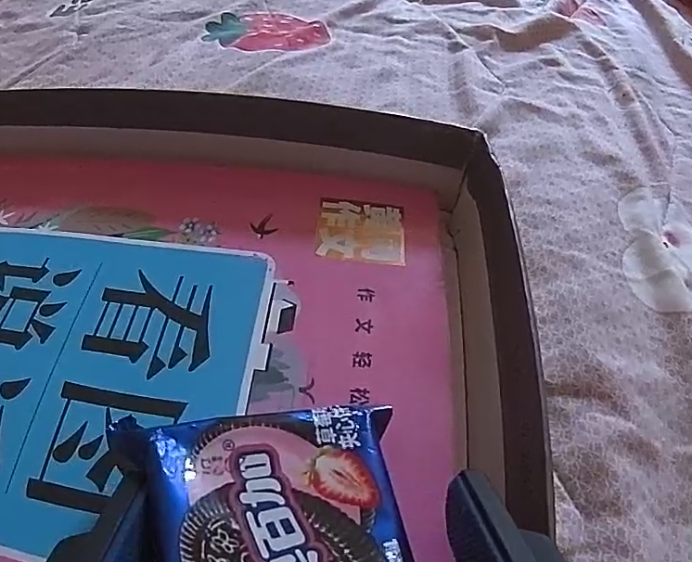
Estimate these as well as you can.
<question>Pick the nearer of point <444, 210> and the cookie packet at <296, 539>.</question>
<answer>cookie packet at <296, 539></answer>
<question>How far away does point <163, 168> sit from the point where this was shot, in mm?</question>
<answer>217</answer>
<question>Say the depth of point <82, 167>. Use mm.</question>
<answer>214</answer>
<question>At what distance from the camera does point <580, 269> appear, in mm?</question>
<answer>209</answer>
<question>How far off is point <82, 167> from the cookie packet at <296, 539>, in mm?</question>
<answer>180</answer>
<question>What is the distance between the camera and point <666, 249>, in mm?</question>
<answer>222</answer>
